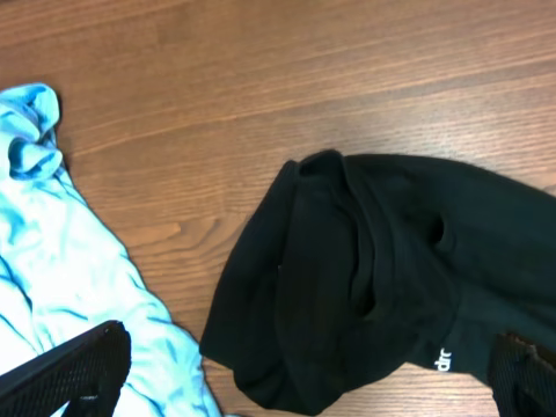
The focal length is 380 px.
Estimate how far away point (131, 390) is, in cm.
35.5
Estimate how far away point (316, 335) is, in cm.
31.1
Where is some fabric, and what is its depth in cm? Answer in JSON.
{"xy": [41, 278], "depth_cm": 36.7}
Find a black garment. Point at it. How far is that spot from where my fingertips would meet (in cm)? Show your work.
Where the fingertips would meet: at (308, 342), depth ≈ 9.5 cm
Black garment: at (407, 256), depth ≈ 30.1 cm
Forward = object depth - fingertip depth = 30.1 - 9.5 = 20.6 cm
Right of the fingertips ≈ 7.7 cm
Down from the fingertips ≈ 0.4 cm
Distance = √(forward² + right² + down²) = √(20.6² + 7.7² + 0.4²) = 22.0 cm
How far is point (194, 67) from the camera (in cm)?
35.7
